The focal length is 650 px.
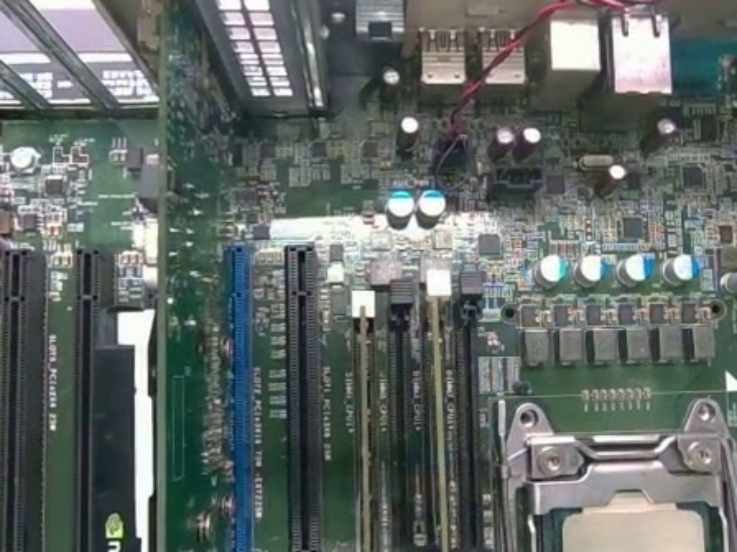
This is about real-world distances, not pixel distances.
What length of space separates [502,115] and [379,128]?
0.039 m

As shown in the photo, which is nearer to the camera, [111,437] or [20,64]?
[111,437]

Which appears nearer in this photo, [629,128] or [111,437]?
[111,437]

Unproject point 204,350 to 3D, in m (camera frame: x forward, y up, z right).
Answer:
(0.154, -0.018, -0.038)

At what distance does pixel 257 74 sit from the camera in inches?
7.21

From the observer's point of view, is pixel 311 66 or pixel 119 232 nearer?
pixel 311 66

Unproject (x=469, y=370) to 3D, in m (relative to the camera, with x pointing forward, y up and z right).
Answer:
(0.194, -0.029, 0.030)

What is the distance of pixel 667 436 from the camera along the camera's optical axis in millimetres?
188

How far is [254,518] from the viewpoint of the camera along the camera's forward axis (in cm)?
18.9

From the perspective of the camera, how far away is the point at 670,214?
0.204 m

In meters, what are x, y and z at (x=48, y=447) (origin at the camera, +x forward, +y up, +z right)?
(0.192, -0.051, -0.094)

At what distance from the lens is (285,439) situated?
0.192 m

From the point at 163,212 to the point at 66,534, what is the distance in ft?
0.380

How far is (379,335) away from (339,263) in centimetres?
2.5

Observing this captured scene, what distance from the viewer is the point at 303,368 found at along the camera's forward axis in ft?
0.638

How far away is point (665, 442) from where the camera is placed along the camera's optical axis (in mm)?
188

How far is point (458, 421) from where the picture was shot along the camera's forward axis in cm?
19.1

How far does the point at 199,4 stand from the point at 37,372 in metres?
0.116

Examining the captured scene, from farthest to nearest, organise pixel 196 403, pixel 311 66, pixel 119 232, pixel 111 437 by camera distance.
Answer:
1. pixel 119 232
2. pixel 311 66
3. pixel 196 403
4. pixel 111 437

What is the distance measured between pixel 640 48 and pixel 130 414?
0.161 m

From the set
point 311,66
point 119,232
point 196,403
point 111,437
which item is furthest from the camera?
point 119,232

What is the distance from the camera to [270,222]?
0.204 metres

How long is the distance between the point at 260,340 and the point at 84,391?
52 mm
